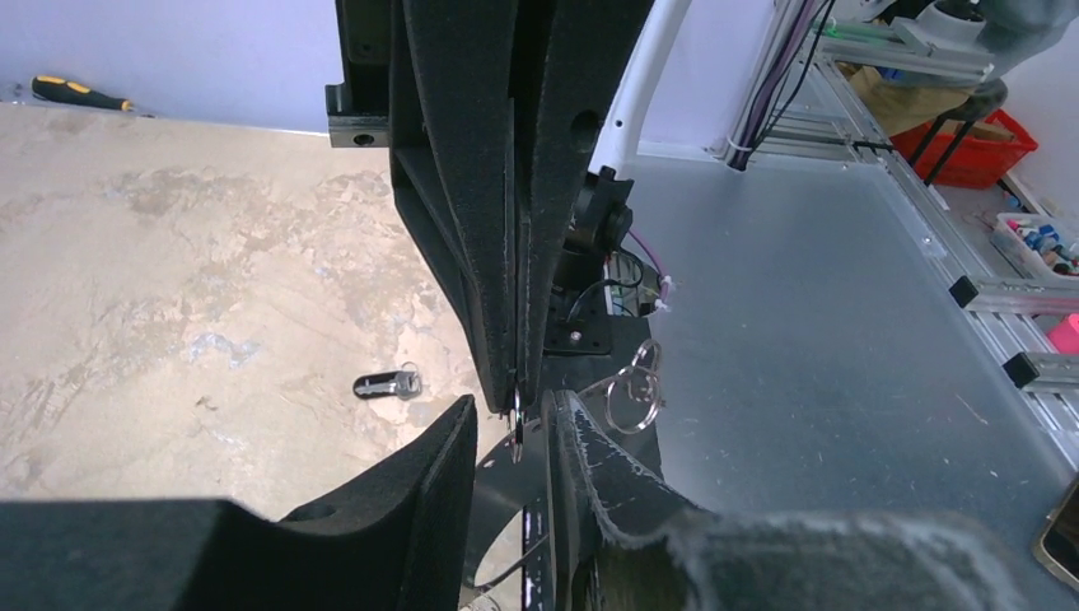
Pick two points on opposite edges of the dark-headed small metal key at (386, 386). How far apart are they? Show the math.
Physical size ≈ 5.5 cm
Endpoints: (357, 395), (420, 377)
Size in pixels = sqrt((420 - 357)^2 + (395 - 377)^2) = 66 px
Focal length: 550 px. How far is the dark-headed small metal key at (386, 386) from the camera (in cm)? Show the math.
Distance from the camera = focal length * physical size / size in pixels = 550 * 5.5 / 66 = 45.8 cm
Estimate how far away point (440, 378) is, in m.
0.484
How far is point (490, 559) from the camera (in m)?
0.390
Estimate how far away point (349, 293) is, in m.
0.534
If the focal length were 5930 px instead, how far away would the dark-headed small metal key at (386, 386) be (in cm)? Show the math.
Distance from the camera = focal length * physical size / size in pixels = 5930 * 5.5 / 66 = 494.2 cm
